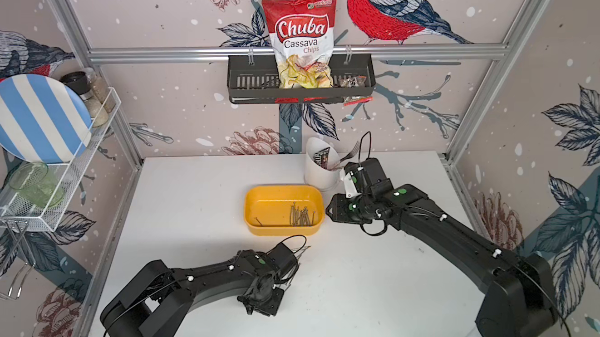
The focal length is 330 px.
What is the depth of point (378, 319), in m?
0.86
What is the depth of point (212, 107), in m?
1.13
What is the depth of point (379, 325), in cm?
85.1
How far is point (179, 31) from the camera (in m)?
0.92
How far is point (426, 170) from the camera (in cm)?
121.0
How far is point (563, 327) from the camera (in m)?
0.81
